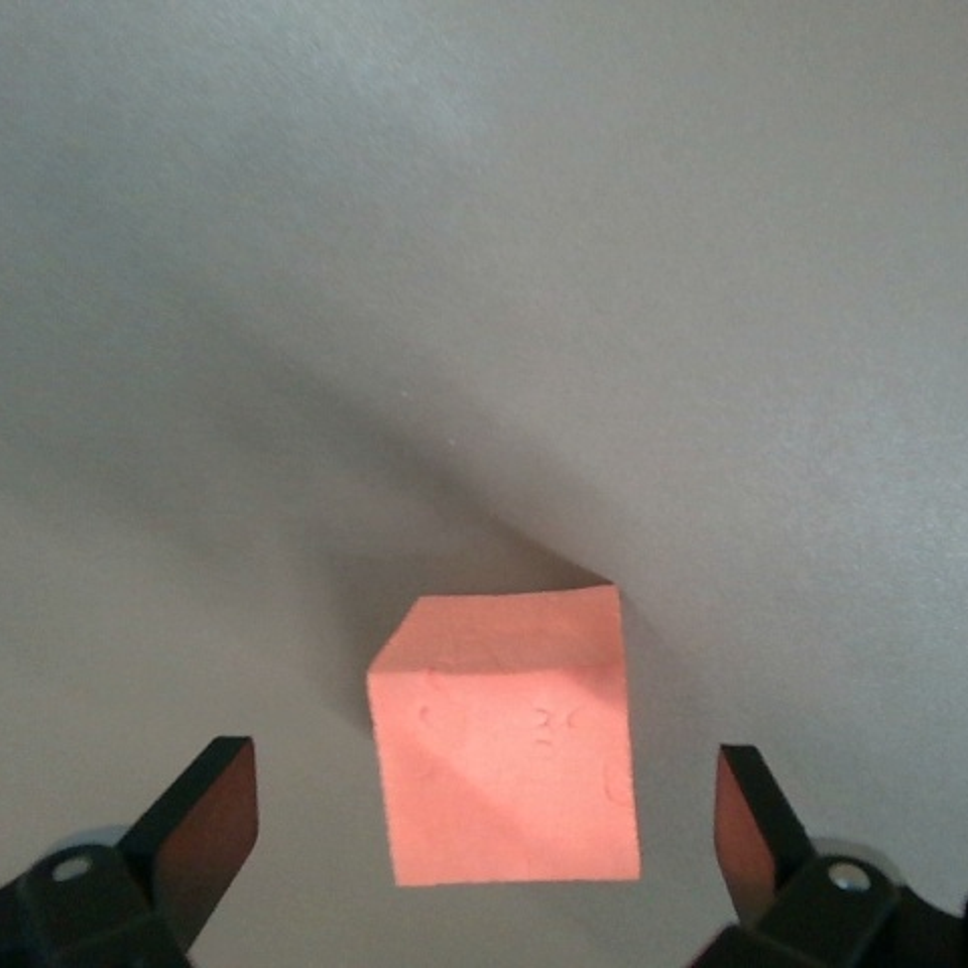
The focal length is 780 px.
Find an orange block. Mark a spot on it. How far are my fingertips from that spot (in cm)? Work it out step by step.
Where the fingertips would meet: at (487, 788), depth: about 16.4 cm
Orange block: at (497, 690), depth: about 18.0 cm
Forward = object depth - fingertip depth = 18.0 - 16.4 = 1.6 cm
Right of the fingertips: about 0.1 cm
Down from the fingertips: about -1.7 cm
Total distance = sqrt(forward^2 + right^2 + down^2) = sqrt(1.6^2 + 0.1^2 + (-1.7)^2) = 2.3 cm
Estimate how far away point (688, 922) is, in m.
0.254
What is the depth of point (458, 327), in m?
0.226
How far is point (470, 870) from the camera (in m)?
0.186
